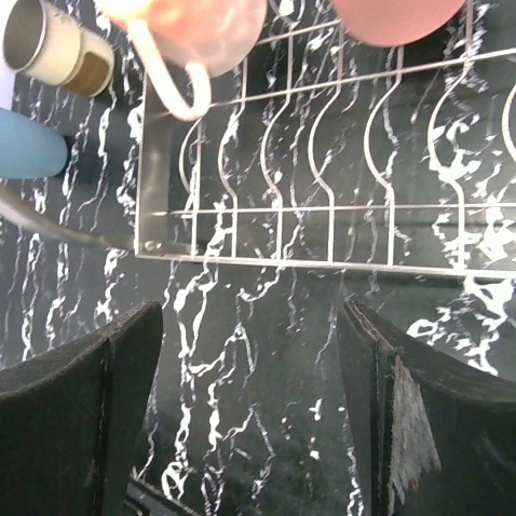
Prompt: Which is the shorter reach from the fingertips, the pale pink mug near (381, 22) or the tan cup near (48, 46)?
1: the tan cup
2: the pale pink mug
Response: 2: the pale pink mug

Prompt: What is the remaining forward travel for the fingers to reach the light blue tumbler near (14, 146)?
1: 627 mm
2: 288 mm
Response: 2: 288 mm

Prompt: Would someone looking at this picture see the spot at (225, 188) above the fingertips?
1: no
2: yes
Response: 2: yes

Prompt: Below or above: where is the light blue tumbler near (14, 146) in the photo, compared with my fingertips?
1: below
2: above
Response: 2: above

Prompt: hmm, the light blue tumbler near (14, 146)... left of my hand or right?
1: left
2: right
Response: 1: left

